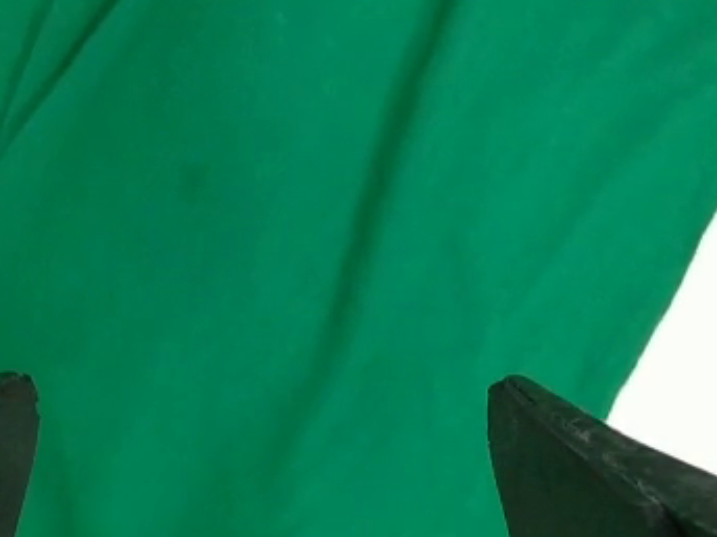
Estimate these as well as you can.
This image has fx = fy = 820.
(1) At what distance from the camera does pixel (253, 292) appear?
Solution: Around 23.2 centimeters.
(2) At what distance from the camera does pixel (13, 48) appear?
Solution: Around 20.0 centimeters.
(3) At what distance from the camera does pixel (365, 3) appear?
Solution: Around 23.7 centimeters.
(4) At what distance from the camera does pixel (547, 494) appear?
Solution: Around 12.0 centimeters.
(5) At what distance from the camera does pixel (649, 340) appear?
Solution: Around 29.3 centimeters.
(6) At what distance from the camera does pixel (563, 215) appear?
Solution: Around 27.1 centimeters.
